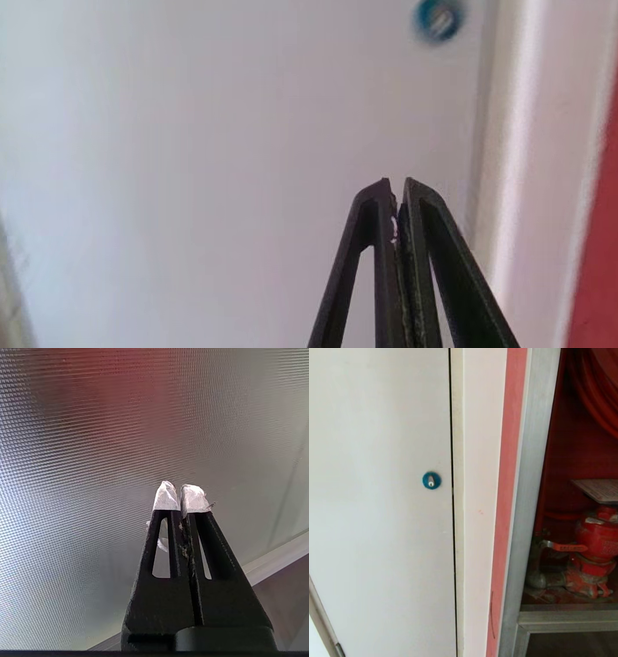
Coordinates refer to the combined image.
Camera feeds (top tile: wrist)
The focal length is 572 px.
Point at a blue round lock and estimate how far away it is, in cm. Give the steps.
Pixel: (437, 14)
Edges: (414, 25), (463, 7)
Apparent size = sqrt((463 - 414)^2 + (25 - 7)^2) = 52 px
Actual size: about 5.4 cm
Depth = focal length * actual size / apparent size = 572 * 5.4 / 52 = 59.4 cm
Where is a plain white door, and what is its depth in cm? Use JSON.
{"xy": [205, 117], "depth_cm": 57.1}
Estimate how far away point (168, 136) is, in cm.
57.1
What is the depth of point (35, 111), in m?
0.536
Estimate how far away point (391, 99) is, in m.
0.602
